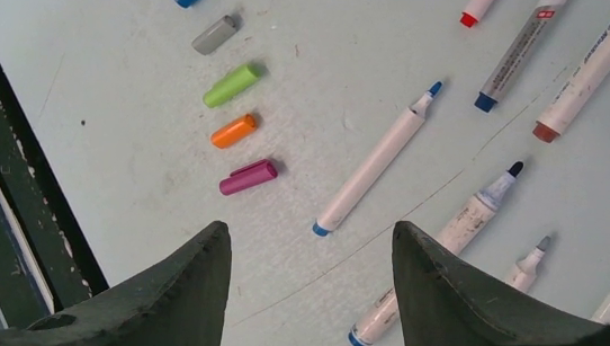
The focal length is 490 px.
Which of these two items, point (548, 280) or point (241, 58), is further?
point (241, 58)

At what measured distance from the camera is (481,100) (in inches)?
9.57

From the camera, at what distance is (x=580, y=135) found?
0.231 meters

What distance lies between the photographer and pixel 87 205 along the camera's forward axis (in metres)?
0.400

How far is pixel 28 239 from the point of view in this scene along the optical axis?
43.6 centimetres

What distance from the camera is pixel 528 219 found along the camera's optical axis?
9.62 inches

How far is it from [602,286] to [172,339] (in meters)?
0.223

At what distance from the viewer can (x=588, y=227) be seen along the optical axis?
0.232 meters

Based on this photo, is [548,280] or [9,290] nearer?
[548,280]

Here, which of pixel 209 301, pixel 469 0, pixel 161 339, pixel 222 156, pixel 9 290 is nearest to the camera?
pixel 161 339

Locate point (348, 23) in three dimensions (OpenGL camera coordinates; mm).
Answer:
(25, 87, -283)

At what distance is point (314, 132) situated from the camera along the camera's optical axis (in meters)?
0.298

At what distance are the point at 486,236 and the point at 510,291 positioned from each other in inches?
6.83

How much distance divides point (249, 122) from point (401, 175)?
0.339 ft

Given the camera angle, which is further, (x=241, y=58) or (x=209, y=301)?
(x=241, y=58)

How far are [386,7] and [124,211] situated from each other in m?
0.249

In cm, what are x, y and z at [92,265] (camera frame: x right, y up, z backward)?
(-17.7, -7.7, -40.7)

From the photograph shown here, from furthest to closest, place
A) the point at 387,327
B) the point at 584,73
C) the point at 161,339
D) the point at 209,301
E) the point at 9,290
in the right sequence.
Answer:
the point at 9,290
the point at 387,327
the point at 584,73
the point at 209,301
the point at 161,339

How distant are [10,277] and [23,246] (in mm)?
35

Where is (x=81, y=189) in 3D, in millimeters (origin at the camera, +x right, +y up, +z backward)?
(-184, -14, -402)

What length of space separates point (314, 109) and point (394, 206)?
0.076 m

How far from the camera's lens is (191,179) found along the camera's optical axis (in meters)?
0.346

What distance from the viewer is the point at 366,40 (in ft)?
0.912
